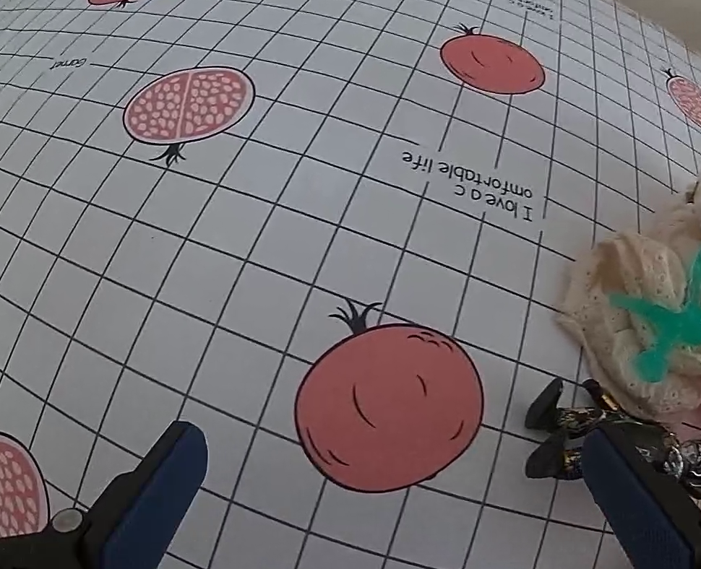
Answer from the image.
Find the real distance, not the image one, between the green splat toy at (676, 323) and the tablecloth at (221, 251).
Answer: about 18.6 centimetres
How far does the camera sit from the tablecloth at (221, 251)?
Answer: about 17.5 centimetres
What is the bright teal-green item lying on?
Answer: The cream-coloured ruffled fabric
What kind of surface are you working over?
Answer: It is a white cloth with a black grid and printed pomegranates.
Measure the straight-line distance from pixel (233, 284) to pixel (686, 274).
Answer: about 18.4 centimetres
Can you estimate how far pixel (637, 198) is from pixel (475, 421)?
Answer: about 17.8 centimetres
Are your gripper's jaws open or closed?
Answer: Open
